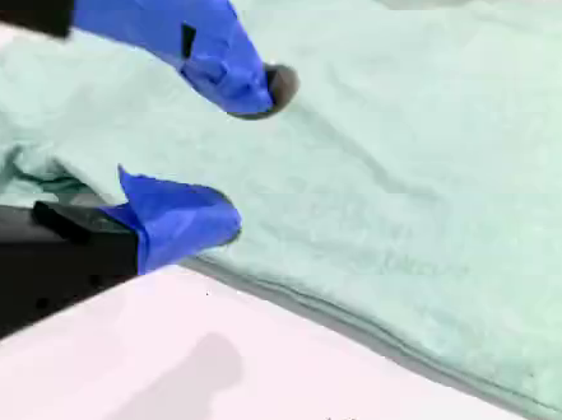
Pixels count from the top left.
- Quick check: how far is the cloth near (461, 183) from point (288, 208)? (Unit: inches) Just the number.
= 4.1
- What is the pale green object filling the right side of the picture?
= A cloth
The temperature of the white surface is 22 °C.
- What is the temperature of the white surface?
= 22 °C
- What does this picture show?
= Two gripper fingers wrapped in blue tape are held over a pale green cloth lying on a white surface.
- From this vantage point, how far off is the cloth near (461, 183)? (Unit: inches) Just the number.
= 11.9
